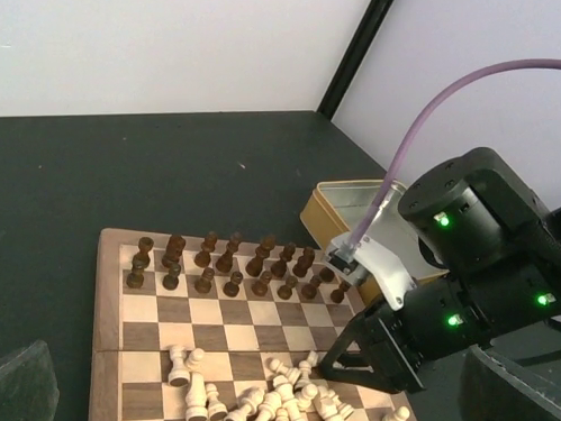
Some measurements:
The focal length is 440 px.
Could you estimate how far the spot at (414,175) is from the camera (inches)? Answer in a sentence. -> From the viewpoint of this photo, the spot at (414,175) is 34.3 inches away.
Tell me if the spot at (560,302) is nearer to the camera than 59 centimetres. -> Yep.
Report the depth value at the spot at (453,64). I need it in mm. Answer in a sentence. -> The spot at (453,64) appears at a camera distance of 783 millimetres.
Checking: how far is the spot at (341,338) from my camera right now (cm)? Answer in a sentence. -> The spot at (341,338) sits 37.2 centimetres from the camera.
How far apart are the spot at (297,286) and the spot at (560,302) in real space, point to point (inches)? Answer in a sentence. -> The 3D distance between the spot at (297,286) and the spot at (560,302) comes to 10.1 inches.
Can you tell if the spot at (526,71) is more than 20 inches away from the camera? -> Yep.
